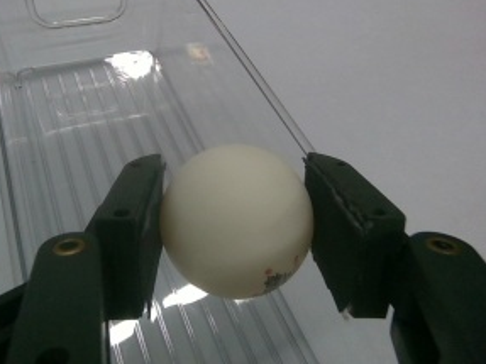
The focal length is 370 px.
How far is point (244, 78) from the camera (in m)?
0.258
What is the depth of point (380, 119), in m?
0.253
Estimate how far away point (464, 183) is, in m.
0.229
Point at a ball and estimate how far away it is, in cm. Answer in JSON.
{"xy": [237, 219], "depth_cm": 7.6}
